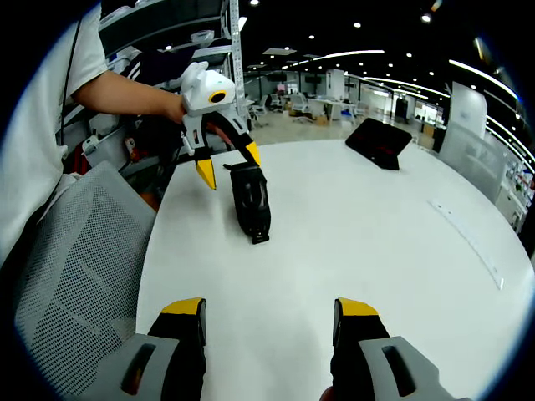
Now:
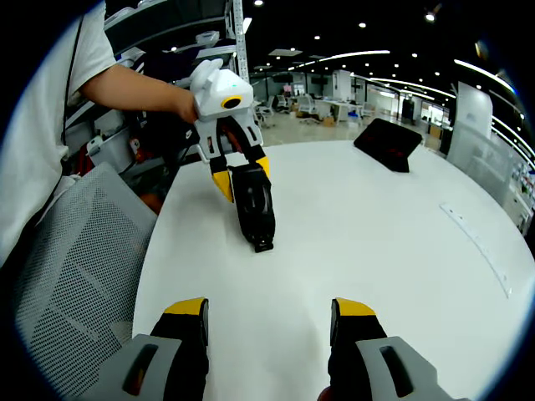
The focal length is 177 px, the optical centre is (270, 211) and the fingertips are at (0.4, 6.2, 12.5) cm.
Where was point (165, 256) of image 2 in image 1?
[165, 252]
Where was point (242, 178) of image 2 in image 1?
[240, 175]
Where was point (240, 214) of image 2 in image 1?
[237, 208]
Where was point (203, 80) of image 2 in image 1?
[192, 79]
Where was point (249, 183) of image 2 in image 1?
[247, 179]
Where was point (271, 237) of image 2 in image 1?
[267, 229]
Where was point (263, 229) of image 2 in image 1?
[260, 222]
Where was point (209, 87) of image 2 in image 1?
[198, 84]
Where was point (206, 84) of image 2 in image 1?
[195, 83]
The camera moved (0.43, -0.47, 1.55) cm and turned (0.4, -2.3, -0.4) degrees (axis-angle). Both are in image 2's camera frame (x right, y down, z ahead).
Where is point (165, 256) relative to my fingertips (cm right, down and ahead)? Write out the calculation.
In image 1: (165, 252)
Lens distortion: too large to triangulate
Depth by eye ≈ 21.8 cm
Right of the camera ≈ -15.2 cm
Down from the camera ≈ 6.4 cm
Offset = (right, down, depth) - fingertips = (-15.2, 6.4, 21.8) - (0.4, 6.2, 12.5) = (-15.6, 0.2, 9.3) cm
Between the fingers? no
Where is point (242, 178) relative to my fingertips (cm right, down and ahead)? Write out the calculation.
In image 1: (240, 175)
Lens distortion: small
With the camera's turn undone = (240, 175) rotated by (-0.4, 2.3, 0.4) degrees = (248, 176)
Shift in x = 248 - 242 = 6 px, too small to triangulate
Depth by eye ≈ 21.4 cm
Right of the camera = (x - centre x) × depth / focal length = (242 - 270) × 21.4 / 177 = -3.4 cm
Down from the camera = (y - centre y) × depth / focal length = (178 - 211) × 21.4 / 177 = -4.0 cm
Offset = (right, down, depth) - fingertips = (-3.4, -4.0, 21.4) - (0.4, 6.2, 12.5) = (-3.8, -10.2, 8.9) cm
Between the fingers? no
